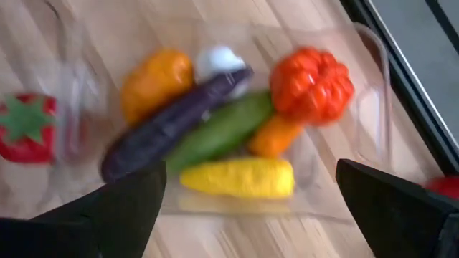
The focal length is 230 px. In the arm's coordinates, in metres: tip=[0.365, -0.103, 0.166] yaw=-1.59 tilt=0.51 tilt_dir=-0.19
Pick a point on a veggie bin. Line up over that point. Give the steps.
Veggie bin: pixel (373, 107)
Going straight down, the gripper lands at: (232, 166)
Offset right in the picture ≈ 0.197 m
Offset up in the picture ≈ 0.078 m
Picture right, in the arm's axes = (cos(yaw), sin(yaw)) = (cos(-1.59), sin(-1.59)) = (-0.019, -1.000)
Picture up, in the arm's axes = (-sin(yaw), cos(yaw)) = (1.000, -0.019)
Move = offset right × picture right + offset up × picture up = 0.197 × (-0.019, -1.000) + 0.078 × (1.000, -0.019) = (0.074, -0.198) m
Goal = tip + move = (0.365, -0.103) + (0.074, -0.198) = (0.439, -0.301) m
Distance to move = √(0.074² + (-0.198)²) = 0.211 m
Lined up before the move (within 0.02 m)? 0.211 ≥ 0.02, so no
